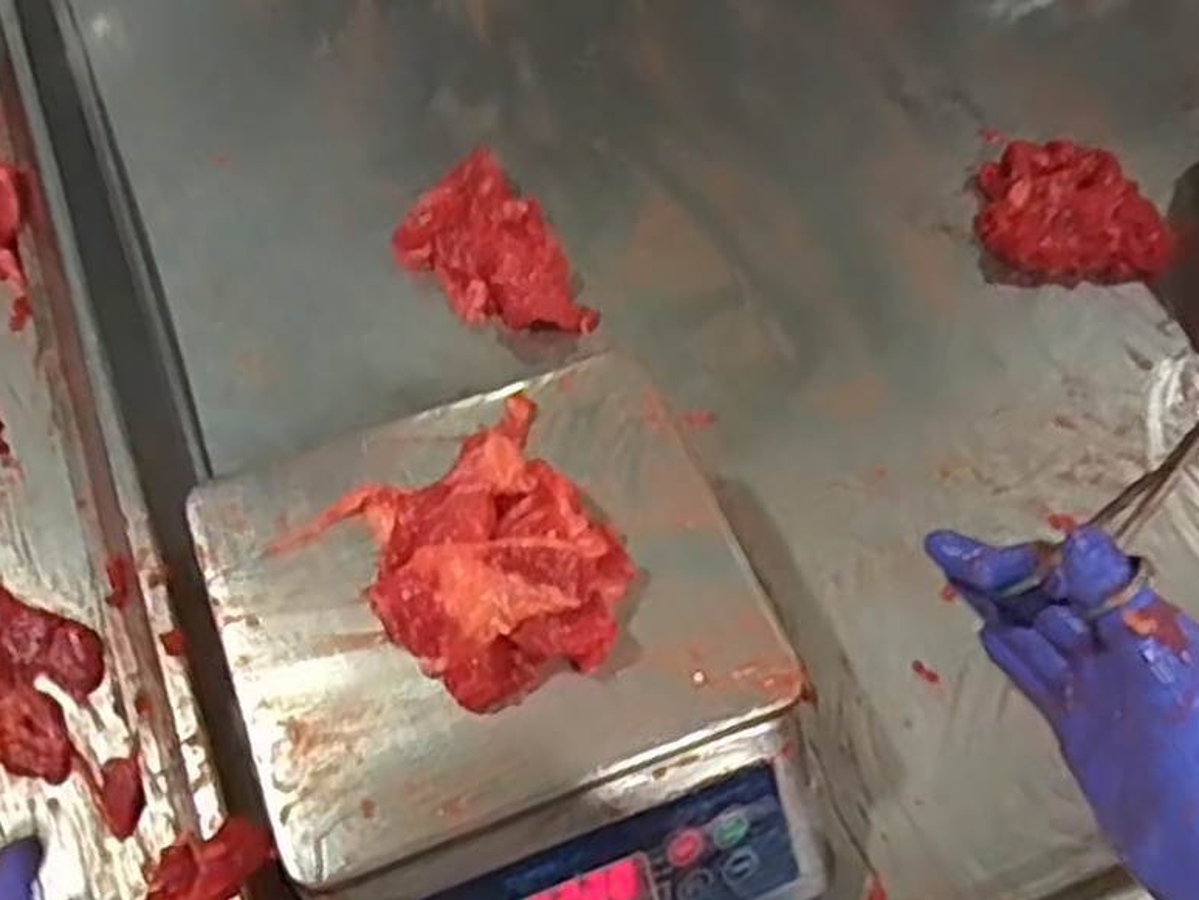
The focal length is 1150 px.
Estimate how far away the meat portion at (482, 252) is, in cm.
71.6
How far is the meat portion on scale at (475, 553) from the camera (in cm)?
48.0
